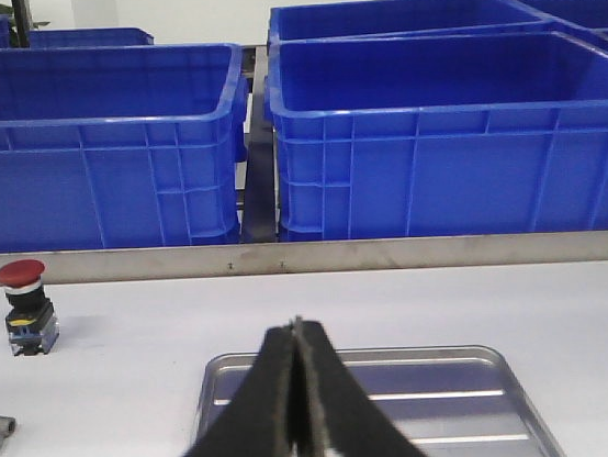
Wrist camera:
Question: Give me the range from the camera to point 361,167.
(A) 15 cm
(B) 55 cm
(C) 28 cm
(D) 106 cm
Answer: (B) 55 cm

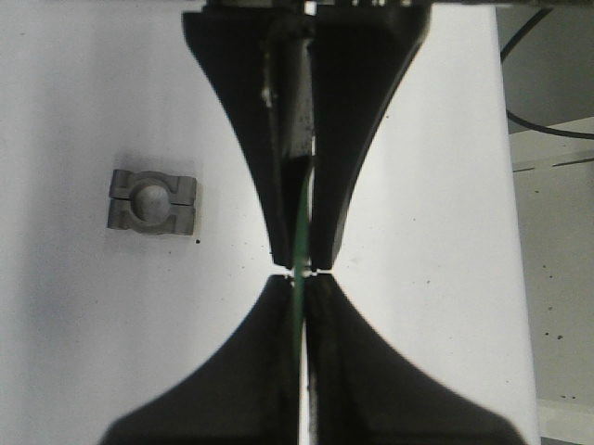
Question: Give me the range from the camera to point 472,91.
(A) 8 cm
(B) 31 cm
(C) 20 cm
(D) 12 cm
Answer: (B) 31 cm

